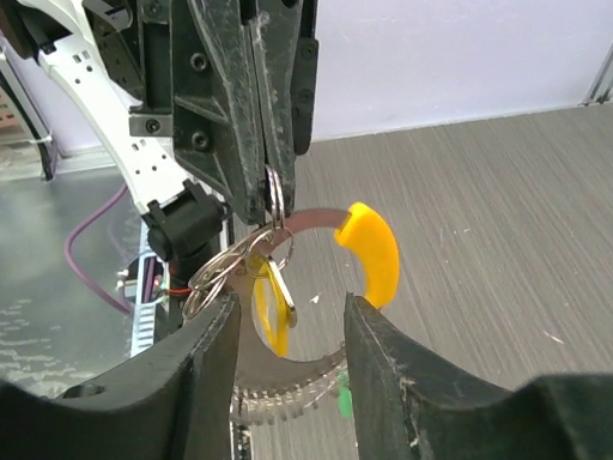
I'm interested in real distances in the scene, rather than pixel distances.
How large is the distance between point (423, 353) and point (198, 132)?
0.444ft

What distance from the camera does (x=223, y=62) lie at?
0.149m

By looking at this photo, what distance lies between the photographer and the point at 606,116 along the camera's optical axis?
838 mm

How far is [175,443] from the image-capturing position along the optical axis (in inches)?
2.76

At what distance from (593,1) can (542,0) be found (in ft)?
0.291

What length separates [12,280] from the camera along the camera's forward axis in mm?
647

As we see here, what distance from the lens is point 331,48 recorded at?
0.773 metres

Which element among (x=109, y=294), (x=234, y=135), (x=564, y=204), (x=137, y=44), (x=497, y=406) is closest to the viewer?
(x=497, y=406)

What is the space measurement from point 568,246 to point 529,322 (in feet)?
0.484

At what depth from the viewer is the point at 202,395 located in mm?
89

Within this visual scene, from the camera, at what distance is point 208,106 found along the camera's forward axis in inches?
7.08

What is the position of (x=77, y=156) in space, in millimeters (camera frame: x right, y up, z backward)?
(-399, 128, -812)

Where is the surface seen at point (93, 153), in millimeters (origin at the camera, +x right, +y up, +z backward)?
(-367, 131, -809)

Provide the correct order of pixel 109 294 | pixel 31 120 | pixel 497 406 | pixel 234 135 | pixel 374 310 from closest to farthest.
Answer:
pixel 497 406 < pixel 374 310 < pixel 234 135 < pixel 109 294 < pixel 31 120

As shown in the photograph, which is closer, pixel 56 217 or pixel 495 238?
pixel 495 238

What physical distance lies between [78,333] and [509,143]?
0.724 metres

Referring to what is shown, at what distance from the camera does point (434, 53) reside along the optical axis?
2.641ft

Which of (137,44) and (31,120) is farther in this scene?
(31,120)

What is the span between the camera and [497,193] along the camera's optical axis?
2.377 feet

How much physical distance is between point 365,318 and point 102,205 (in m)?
0.712

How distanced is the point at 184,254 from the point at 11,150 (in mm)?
514

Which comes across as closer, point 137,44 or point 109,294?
point 137,44

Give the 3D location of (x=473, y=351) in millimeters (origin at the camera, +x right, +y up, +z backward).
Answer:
(198, -144, -553)
